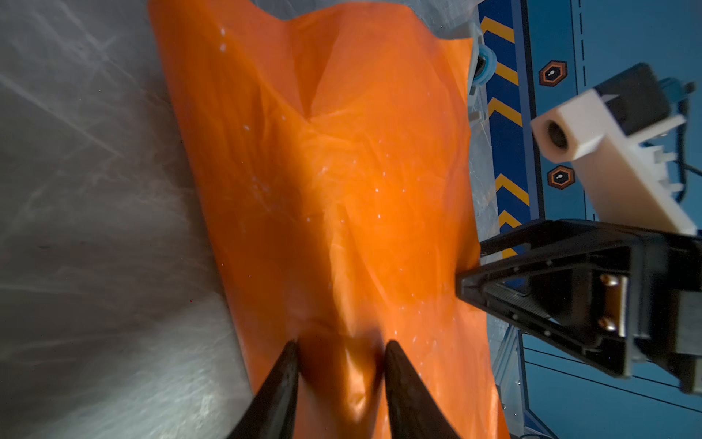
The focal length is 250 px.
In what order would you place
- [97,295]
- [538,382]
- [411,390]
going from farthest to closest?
[538,382]
[97,295]
[411,390]

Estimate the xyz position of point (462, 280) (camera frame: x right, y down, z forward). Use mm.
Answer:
(75, 38, 155)

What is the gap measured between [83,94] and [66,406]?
10.4cm

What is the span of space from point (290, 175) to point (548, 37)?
0.682 m

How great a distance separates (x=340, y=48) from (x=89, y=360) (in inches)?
5.40

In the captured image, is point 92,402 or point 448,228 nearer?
point 92,402

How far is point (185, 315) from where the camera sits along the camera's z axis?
0.364ft

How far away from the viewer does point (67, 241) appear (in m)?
0.086

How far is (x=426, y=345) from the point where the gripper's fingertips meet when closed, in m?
0.052

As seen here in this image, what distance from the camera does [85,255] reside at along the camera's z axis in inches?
3.52

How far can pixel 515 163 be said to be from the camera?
22.16 inches

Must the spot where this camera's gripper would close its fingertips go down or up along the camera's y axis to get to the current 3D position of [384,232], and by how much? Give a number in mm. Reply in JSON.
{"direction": "up", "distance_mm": 44}

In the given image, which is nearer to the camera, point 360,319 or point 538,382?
point 360,319

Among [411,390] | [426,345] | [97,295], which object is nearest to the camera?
[411,390]

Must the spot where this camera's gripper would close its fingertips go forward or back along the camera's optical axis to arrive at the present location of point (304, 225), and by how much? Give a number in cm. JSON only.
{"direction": "back", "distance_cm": 1.8}

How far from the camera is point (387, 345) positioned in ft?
0.299

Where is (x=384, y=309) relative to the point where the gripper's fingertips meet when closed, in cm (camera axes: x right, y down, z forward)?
(1.6, -1.5, 0.3)

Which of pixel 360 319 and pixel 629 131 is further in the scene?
pixel 629 131

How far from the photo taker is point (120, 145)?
0.321ft

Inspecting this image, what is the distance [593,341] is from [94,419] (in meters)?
0.229

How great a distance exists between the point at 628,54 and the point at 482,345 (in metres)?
0.586

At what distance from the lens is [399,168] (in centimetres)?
10.6

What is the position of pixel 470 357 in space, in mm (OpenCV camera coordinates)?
(86, 90, 167)

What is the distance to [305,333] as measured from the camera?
0.280 feet

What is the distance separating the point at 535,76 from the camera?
51.6cm

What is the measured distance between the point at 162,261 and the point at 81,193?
0.035m

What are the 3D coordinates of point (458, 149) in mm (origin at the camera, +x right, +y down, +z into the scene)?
(71, -38, 152)
